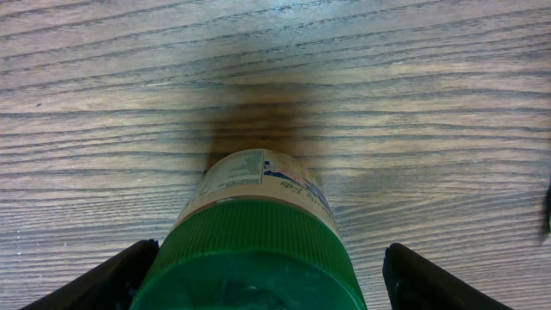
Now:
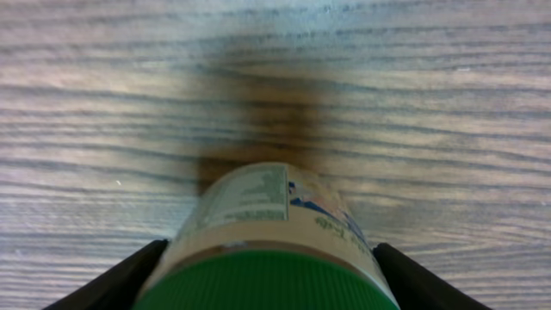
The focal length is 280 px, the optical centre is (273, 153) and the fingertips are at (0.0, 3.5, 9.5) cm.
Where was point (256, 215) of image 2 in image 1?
[239, 182]
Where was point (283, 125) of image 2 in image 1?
[263, 120]
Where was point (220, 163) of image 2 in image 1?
[218, 155]
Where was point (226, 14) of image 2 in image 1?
[209, 40]
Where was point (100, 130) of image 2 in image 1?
[120, 140]
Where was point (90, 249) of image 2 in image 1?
[122, 236]
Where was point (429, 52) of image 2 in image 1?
[369, 53]
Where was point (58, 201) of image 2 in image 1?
[93, 200]
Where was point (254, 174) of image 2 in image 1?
[239, 157]
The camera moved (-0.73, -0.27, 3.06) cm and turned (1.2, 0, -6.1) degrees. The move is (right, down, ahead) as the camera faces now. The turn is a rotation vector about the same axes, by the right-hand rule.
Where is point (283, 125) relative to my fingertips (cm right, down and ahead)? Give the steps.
Same point in image 1: (263, 120)
Lens distortion: small
Without the rotation = (263, 120) rotated by (-1.2, 0, 6.1) degrees = (266, 125)
Shift in x = 266 - 283 = -17 px
Pixels from centre = 266 - 273 = -7 px
Depth = (focal length * move right - pixels from centre * move ahead) / shift = (280 * (-0.73) - (-7) * 3.06) / (-17) = (-204.4 - (-21.42)) / (-17) = -182.98 / (-17) = 10.8 cm
Right of the camera = (x - centre x) * depth / focal length = (283 - 273) * 10.8 / 280 = 0.4 cm
Down from the camera = (y - centre y) * depth / focal length = (125 - 153) * 10.8 / 280 = -1.1 cm
Offset = (right, down, depth) - fingertips = (0.4, -1.1, 10.8) - (0.0, 3.5, 9.5) = (0.4, -4.6, 1.3) cm
Would the fingertips close on that exact spot? no
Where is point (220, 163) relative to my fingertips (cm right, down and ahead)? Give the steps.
Same point in image 1: (218, 155)
Lens distortion: small
Without the rotation = (218, 155) rotated by (-1.2, 0, 6.1) degrees = (218, 155)
Shift in y = 155 - 163 = -8 px, too small to triangulate
Depth: about 11.4 cm
Right of the camera = (x - centre x) * depth / focal length = (220 - 273) * 11.4 / 280 = -2.2 cm
Down from the camera = (y - centre y) * depth / focal length = (163 - 153) * 11.4 / 280 = 0.4 cm
Offset = (right, down, depth) - fingertips = (-2.2, 0.4, 11.4) - (0.0, 3.5, 9.5) = (-2.2, -3.1, 1.9) cm
Would the fingertips close on that exact spot? no
